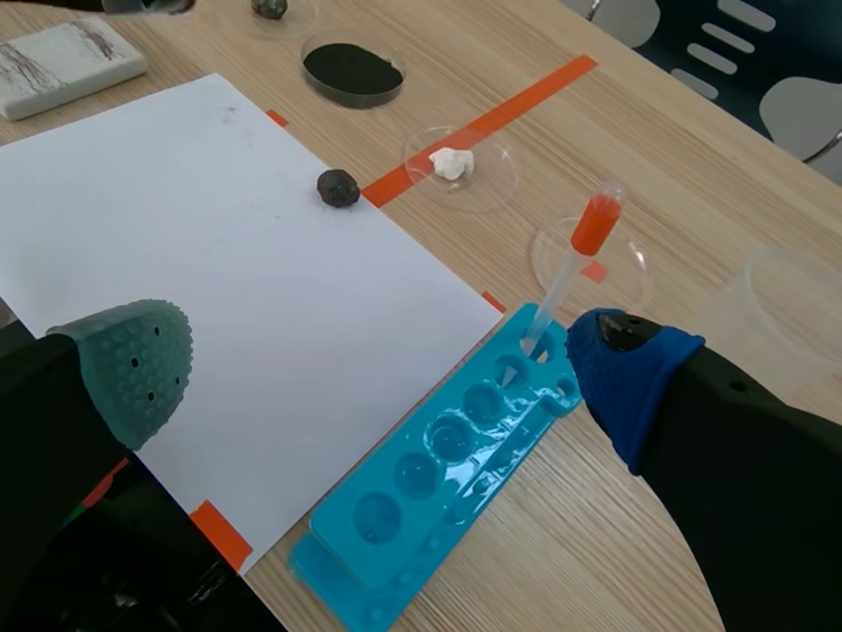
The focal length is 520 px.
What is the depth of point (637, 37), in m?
1.08
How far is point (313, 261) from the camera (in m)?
0.33
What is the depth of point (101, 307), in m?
0.29
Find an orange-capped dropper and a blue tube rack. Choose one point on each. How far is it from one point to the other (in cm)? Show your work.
Orange-capped dropper: at (567, 269), depth ≈ 20.7 cm
Blue tube rack: at (409, 526), depth ≈ 19.8 cm
Offset in the image plane ≈ 11.8 cm
Depth offset = 20.7 - 19.8 = 0.9 cm
Distance = √(offset in the image plane² + depth offset²) = √(11.8² + 0.9²) = 11.8 cm
